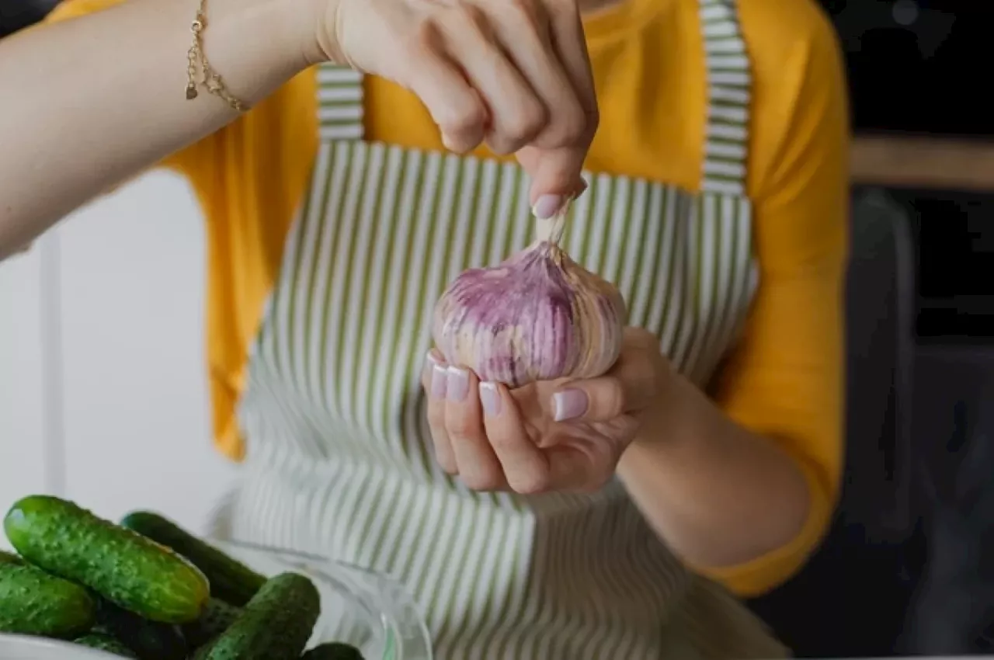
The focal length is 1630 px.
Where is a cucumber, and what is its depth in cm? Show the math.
Position in the image: (201, 557)
Edge pixels: (132, 512), (255, 593)
Apparent size = sqrt((255 - 132)^2 + (593 - 512)^2) = 147 px
Actual size: about 5.5 cm
Depth = focal length * actual size / apparent size = 1630 * 5.5 / 147 = 61.0 cm
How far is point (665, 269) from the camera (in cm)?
70.4
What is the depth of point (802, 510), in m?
0.712
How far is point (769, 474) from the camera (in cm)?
69.1
